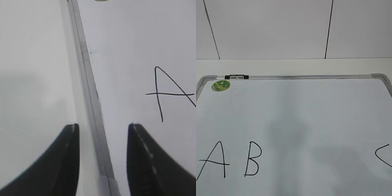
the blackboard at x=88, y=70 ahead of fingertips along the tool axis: 275 millimeters
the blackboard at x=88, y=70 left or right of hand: left
